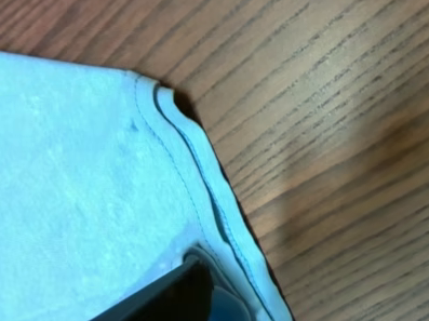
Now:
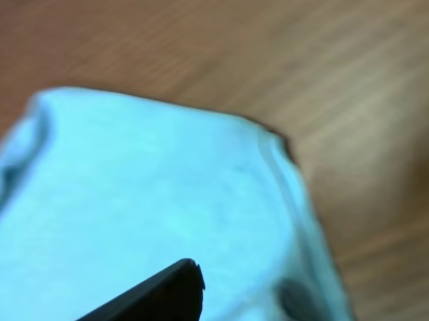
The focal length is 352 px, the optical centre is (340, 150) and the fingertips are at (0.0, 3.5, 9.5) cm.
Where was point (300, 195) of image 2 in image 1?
[206, 154]
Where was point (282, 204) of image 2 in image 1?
[185, 164]
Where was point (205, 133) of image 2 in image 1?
[90, 90]
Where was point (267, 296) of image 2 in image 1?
[183, 262]
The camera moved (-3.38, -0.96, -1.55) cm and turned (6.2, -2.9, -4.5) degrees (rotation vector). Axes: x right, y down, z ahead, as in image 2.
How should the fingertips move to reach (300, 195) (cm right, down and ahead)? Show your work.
Same point in image 1: (206, 154)
Lens distortion: small
Corrected for the turn = (206, 154) rotated by (-6.2, 2.9, 4.5) degrees = (224, 182)
Shift in x = 224 - 300 = -76 px
Pixels from centre = 224 - 340 = -116 px
Depth = (focal length * move right - pixels from centre * move ahead) / shift = (352 * (-3.38) - (-116) * (-1.55)) / (-76) = (-1189.76 - 179.8) / (-76) = -1369.56 / (-76) = 18.0 cm
Right of the camera = (x - centre x) * depth / focal length = (300 - 340) * 18.0 / 352 = -2.0 cm
Down from the camera = (y - centre y) * depth / focal length = (195 - 150) * 18.0 / 352 = 2.3 cm
From the fingertips = (right, down, depth) - fingertips = (-2.0, 2.3, 18.0) - (0.0, 3.5, 9.5) = (-2.0, -1.2, 8.5) cm
Between the fingers? no
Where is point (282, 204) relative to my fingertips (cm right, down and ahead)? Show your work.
Same point in image 1: (185, 164)
Lens distortion: small
Corrected for the turn = (185, 164) rotated by (-6.2, 2.9, 4.5) degrees = (203, 190)
Shift in x = 203 - 282 = -79 px
Pixels from centre = 203 - 340 = -137 px
Depth = (focal length * move right - pixels from centre * move ahead) / shift = (352 * (-3.38) - (-137) * (-1.55)) / (-79) = (-1189.76 - 212.35) / (-79) = -1402.11 / (-79) = 17.7 cm
Right of the camera = (x - centre x) * depth / focal length = (282 - 340) * 17.7 / 352 = -2.9 cm
Down from the camera = (y - centre y) * depth / focal length = (204 - 150) * 17.7 / 352 = 2.7 cm
From the fingertips = (right, down, depth) - fingertips = (-2.9, 2.7, 17.7) - (0.0, 3.5, 9.5) = (-2.9, -0.8, 8.2) cm
Between the fingers? no
